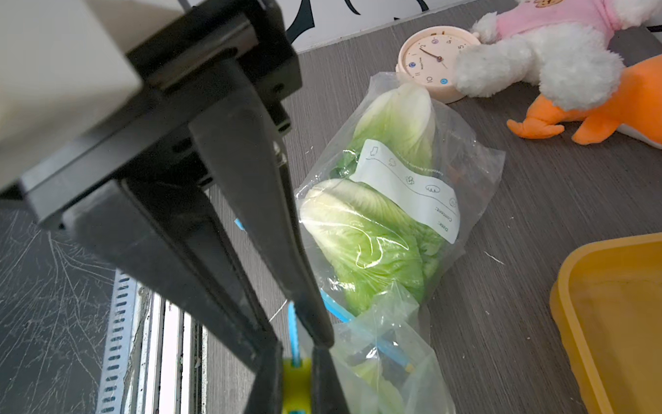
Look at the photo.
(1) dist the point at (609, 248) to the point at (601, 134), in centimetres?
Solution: 16.8cm
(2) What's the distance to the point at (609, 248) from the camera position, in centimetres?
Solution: I'd estimate 33.5cm.
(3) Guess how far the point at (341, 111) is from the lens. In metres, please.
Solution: I'd estimate 0.549m.
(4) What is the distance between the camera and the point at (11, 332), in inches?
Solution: It's roughly 18.8in from the lens.
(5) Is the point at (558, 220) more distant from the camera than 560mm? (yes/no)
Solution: No
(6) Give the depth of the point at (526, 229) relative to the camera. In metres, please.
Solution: The point at (526, 229) sits about 0.428m away.
